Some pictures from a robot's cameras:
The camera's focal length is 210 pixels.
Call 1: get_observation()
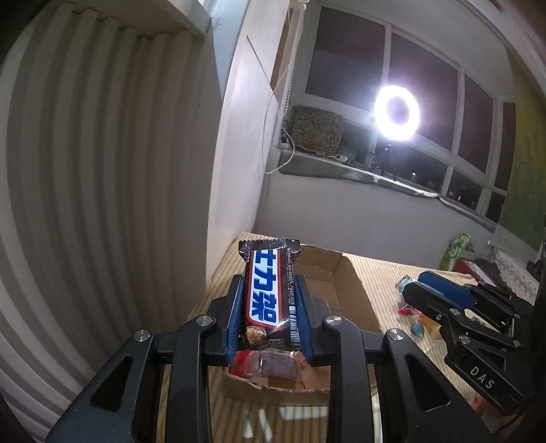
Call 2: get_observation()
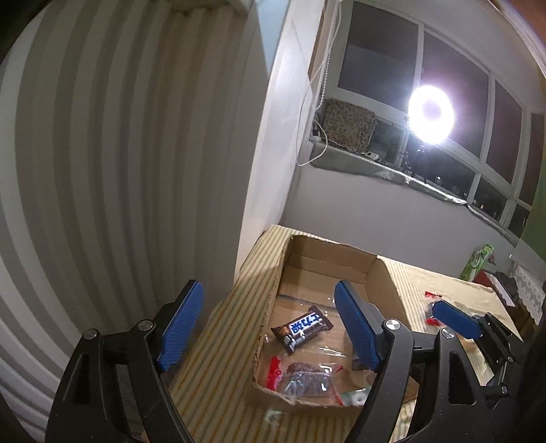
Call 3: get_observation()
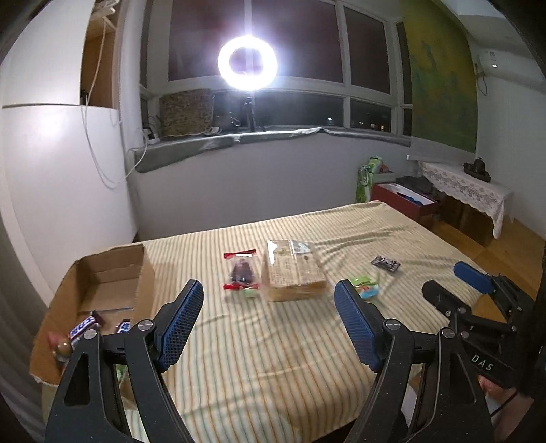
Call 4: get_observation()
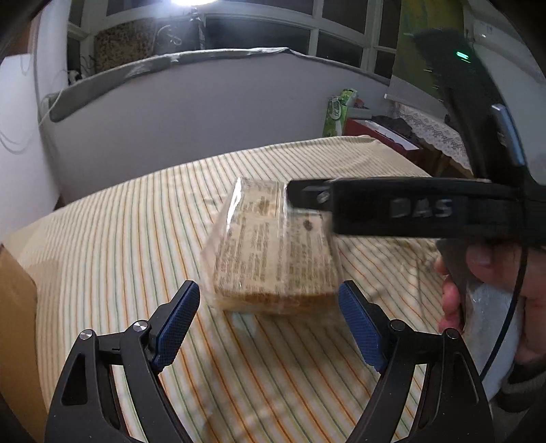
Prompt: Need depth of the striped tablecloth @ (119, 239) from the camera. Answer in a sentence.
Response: The striped tablecloth @ (119, 239) sits 16.7 centimeters from the camera.

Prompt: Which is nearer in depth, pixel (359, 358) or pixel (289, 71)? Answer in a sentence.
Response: Between pixel (359, 358) and pixel (289, 71), the one closer to the camera is pixel (359, 358).

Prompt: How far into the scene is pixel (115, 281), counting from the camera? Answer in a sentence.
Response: Seen from the camera, pixel (115, 281) lies at a depth of 13.5 centimeters.

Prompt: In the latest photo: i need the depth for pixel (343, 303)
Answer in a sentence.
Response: From where the picture was taken, pixel (343, 303) is about 10.1 centimeters away.

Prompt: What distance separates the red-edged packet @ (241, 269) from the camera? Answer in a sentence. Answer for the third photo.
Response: The camera's distance to the red-edged packet @ (241, 269) comes out to 30.7 centimeters.

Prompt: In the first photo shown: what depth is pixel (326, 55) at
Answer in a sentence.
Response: Along the camera's viewing axis, pixel (326, 55) is 117.5 centimeters out.

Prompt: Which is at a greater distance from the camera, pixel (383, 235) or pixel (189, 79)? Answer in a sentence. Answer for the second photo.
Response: Given pixel (383, 235) and pixel (189, 79), the farther one from the lens is pixel (383, 235).

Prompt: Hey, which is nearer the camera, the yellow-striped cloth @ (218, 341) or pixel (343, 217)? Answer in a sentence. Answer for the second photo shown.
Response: Depth-wise, of the yellow-striped cloth @ (218, 341) and pixel (343, 217), the nearer is the yellow-striped cloth @ (218, 341).

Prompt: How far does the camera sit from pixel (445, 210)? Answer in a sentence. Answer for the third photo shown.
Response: In camera coordinates, pixel (445, 210) has a depth of 93.4 centimeters.

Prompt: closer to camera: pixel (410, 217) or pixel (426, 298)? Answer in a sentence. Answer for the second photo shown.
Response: Looking at pixel (410, 217) and pixel (426, 298), what sits nearer the lens is pixel (426, 298).

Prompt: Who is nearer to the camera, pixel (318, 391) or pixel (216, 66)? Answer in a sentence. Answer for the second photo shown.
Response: Comparing pixel (318, 391) with pixel (216, 66), the nearer to the camera is pixel (318, 391).

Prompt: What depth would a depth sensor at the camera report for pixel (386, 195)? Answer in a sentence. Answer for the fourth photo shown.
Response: The camera depth at pixel (386, 195) is 6.5 centimeters.

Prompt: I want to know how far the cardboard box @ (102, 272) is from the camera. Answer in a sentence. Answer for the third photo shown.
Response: The camera is separated from the cardboard box @ (102, 272) by 28.8 centimeters.

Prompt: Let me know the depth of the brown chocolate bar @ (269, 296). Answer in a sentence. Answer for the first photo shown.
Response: In camera coordinates, the brown chocolate bar @ (269, 296) has a depth of 10.4 centimeters.

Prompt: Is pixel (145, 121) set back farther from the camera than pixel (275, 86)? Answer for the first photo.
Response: nope

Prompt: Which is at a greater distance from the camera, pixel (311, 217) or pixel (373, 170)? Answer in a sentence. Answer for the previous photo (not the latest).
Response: Of pixel (311, 217) and pixel (373, 170), the one sitting further away is pixel (373, 170).

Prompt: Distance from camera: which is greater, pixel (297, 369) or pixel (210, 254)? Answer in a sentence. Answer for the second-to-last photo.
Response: Looking at pixel (297, 369) and pixel (210, 254), the one further back is pixel (210, 254).

